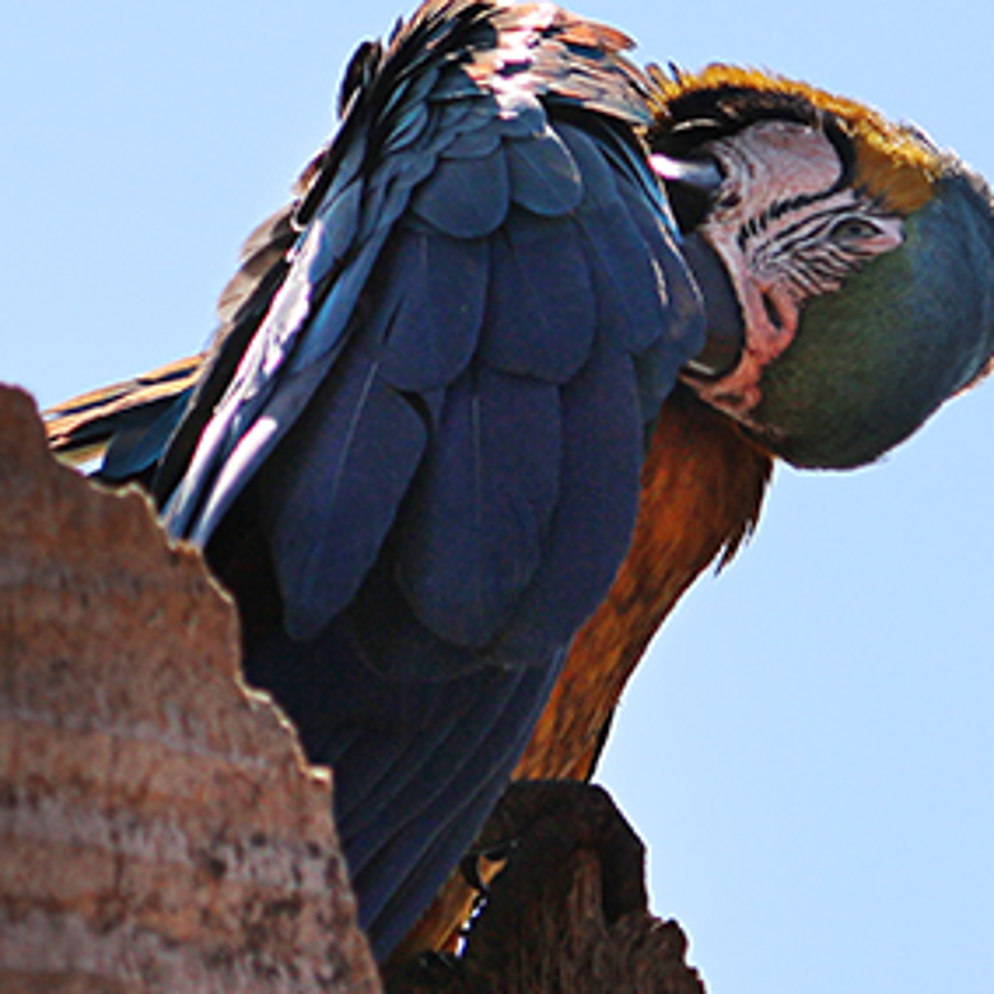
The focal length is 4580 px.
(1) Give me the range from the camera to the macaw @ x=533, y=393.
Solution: ~108.0 centimetres.
